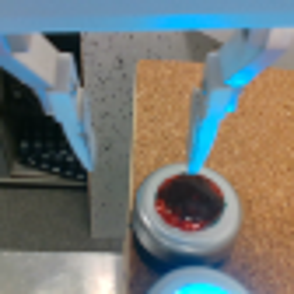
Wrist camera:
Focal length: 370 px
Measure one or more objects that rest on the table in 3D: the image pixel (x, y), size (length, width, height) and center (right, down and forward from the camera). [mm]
- silver jar: [155, 236], [64, 58, 40], [24, 48, 234] mm

